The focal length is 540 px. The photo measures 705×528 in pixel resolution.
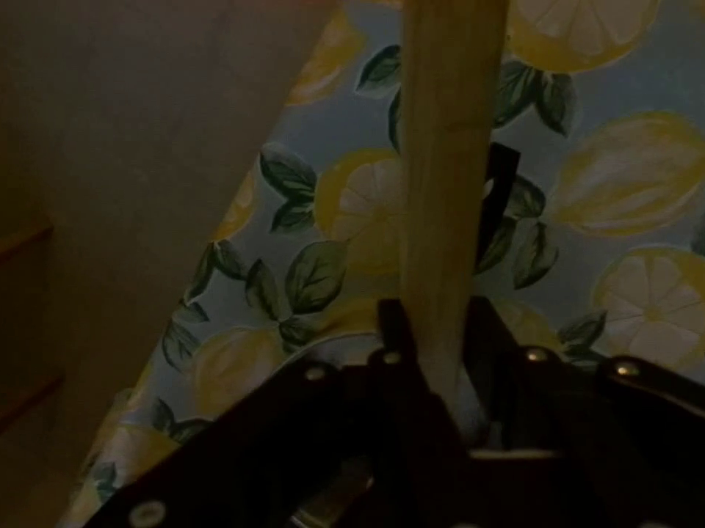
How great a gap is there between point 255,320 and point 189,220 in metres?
0.898

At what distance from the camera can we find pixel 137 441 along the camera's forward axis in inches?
17.08

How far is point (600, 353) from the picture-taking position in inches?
13.39

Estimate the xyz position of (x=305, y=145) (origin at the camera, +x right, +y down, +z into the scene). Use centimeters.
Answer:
(-2.8, -7.2, 32.6)

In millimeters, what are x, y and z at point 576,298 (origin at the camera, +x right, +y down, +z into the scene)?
(136, 21, 331)

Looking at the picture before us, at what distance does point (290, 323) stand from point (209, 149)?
2.835 ft

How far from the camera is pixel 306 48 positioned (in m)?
1.035

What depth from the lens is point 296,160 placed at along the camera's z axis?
1.085 feet

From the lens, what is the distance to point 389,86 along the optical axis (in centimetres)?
30.6

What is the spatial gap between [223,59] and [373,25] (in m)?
0.867

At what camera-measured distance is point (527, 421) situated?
114 mm

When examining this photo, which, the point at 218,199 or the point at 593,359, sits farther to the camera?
the point at 218,199

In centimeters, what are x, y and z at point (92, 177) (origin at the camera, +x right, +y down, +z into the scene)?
(-59.6, -19.9, 122.0)

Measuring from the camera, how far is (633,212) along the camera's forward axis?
1.011 ft

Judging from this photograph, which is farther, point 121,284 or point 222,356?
point 121,284

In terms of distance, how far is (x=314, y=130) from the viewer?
0.322m

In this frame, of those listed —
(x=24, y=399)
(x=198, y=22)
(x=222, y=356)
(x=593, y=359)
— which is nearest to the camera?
(x=593, y=359)

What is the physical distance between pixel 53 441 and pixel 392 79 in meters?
1.633

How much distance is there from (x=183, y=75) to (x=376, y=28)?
91.7 cm

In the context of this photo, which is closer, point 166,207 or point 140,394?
point 140,394

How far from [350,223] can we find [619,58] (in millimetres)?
170

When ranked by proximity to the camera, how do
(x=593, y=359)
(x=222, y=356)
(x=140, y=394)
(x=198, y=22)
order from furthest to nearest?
1. (x=198, y=22)
2. (x=140, y=394)
3. (x=222, y=356)
4. (x=593, y=359)

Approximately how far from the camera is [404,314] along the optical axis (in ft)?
0.516
